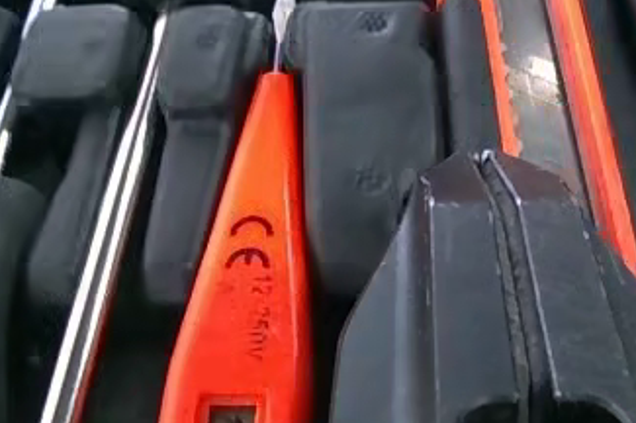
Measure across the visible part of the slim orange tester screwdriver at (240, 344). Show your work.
Real span: about 1.7 cm
Edges: (178, 334), (311, 356)
Span in pixels = sqrt((311 - 178)^2 + (356 - 334)^2) = 135 px
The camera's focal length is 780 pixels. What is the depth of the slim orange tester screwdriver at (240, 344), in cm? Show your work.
Distance = focal length * real span / span in pixels = 780 * 1.7 / 135 = 9.8 cm
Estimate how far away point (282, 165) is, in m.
0.108
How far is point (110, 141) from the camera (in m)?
0.113
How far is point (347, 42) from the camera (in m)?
0.120
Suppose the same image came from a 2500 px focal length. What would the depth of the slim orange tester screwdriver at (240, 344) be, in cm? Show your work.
Distance = focal length * real span / span in pixels = 2500 * 1.7 / 135 = 31.5 cm
